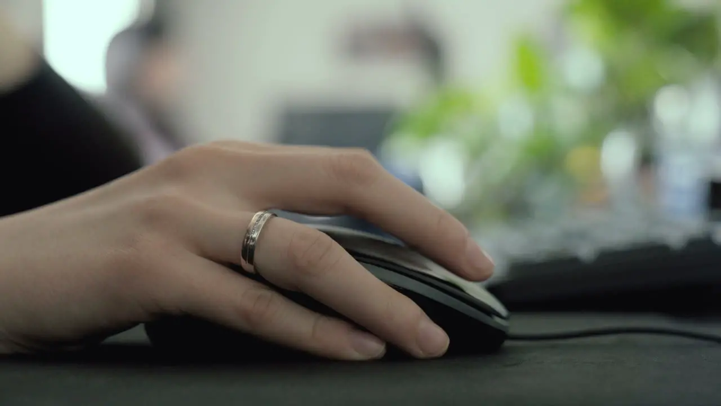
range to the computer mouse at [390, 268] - 34.7 centimeters
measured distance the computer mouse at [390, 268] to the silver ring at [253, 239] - 4.4 centimeters
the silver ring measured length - 1.9 centimeters
